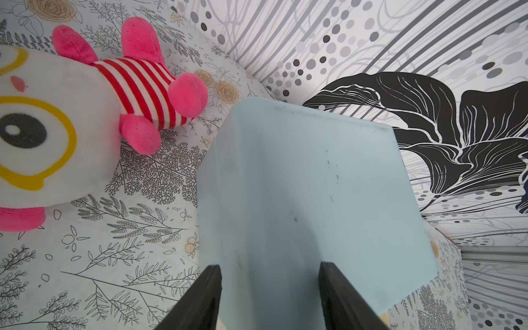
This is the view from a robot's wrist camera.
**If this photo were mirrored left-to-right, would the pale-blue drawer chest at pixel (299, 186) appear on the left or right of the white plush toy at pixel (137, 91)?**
Left

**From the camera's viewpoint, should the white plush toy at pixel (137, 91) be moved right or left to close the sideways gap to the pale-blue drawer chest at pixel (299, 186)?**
Right

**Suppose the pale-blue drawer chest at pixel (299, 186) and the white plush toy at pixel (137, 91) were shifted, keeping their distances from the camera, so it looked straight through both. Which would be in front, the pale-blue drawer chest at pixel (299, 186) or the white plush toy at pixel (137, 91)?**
The pale-blue drawer chest

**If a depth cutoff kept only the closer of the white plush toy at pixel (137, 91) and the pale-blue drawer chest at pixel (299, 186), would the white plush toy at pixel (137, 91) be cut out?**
Yes

